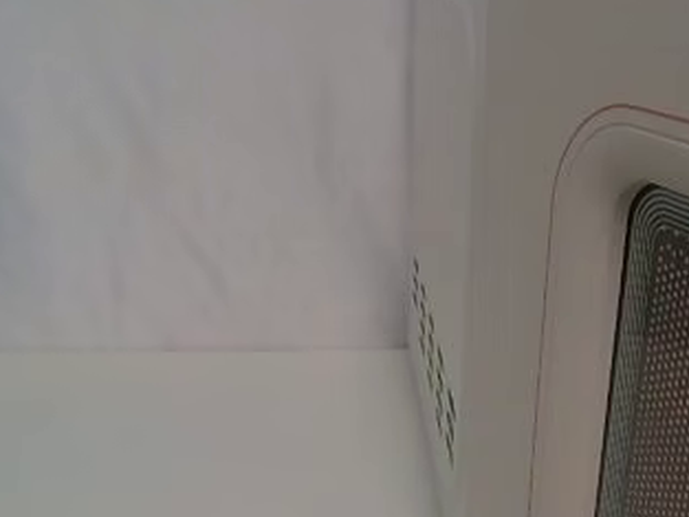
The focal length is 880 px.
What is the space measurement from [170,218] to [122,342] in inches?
3.42

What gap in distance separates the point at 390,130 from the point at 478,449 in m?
0.30

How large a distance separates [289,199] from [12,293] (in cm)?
17.8

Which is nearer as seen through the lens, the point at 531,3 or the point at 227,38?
the point at 531,3

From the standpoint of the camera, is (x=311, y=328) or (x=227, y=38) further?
(x=311, y=328)

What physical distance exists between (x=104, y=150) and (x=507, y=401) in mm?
359

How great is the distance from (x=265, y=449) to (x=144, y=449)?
6.0 centimetres

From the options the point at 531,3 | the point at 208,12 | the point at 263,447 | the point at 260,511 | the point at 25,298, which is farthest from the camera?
the point at 25,298

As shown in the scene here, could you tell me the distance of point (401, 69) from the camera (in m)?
0.51

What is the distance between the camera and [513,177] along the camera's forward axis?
0.22 meters

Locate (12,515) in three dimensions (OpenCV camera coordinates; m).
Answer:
(-0.146, 0.115, 0.401)

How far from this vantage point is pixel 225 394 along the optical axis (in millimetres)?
508

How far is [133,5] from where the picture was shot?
0.50 meters

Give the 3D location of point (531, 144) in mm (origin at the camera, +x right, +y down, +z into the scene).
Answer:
(46, -28, 211)

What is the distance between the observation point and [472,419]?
10.13 inches

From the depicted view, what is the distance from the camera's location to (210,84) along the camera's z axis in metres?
0.52

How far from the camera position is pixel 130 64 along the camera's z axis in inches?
20.17

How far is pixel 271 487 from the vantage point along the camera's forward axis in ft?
1.38

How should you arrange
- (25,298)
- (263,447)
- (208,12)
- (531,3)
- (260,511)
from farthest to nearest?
(25,298)
(208,12)
(263,447)
(260,511)
(531,3)

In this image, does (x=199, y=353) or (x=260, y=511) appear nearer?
(x=260, y=511)

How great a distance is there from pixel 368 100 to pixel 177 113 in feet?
0.36

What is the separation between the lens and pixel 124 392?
51.1 centimetres

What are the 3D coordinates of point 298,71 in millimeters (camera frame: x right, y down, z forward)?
(-25, -106, 512)
